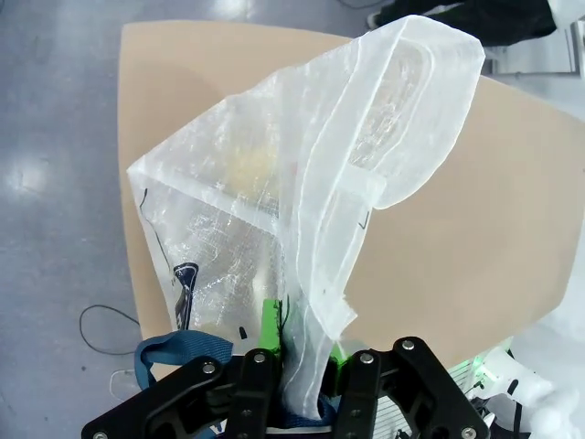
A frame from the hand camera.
Operator: please estimate depth for the surface at (x=280, y=30)
Use cm. Tell me briefly.
Robot: Roughly 34.9 cm.
Operator: please estimate depth for the surface at (x=520, y=355)
Use cm. Tell me briefly.
Robot: Roughly 158.6 cm.
Operator: please estimate depth for the surface at (x=242, y=383)
Use cm. Tell me briefly.
Robot: Roughly 9.4 cm.
Operator: please estimate depth for the surface at (x=55, y=235)
Use cm. Tell me briefly.
Robot: Roughly 98.7 cm.
Operator: please estimate depth for the surface at (x=264, y=390)
Use cm. Tell me briefly.
Robot: Roughly 9.1 cm.
Operator: please estimate depth for the surface at (x=86, y=117)
Use cm. Tell me briefly.
Robot: Roughly 94.2 cm.
